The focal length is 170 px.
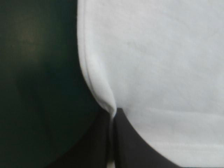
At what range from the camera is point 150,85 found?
0.360ft

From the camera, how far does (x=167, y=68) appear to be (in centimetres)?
10.7

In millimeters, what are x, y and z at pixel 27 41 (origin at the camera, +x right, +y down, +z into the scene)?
(-45, -18, 95)

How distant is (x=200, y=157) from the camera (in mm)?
131

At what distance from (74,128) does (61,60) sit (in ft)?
0.159

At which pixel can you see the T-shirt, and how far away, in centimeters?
(157, 53), 10.5 centimeters

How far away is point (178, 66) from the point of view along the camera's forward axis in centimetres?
10.8

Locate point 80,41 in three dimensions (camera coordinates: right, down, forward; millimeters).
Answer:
(-17, -20, 98)

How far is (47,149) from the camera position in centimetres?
12.5

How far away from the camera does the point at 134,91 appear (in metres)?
0.111

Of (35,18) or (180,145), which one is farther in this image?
(180,145)

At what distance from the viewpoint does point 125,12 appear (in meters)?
0.097

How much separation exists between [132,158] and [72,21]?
73mm

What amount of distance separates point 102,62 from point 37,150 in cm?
7.9

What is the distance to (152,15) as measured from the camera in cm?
9.9
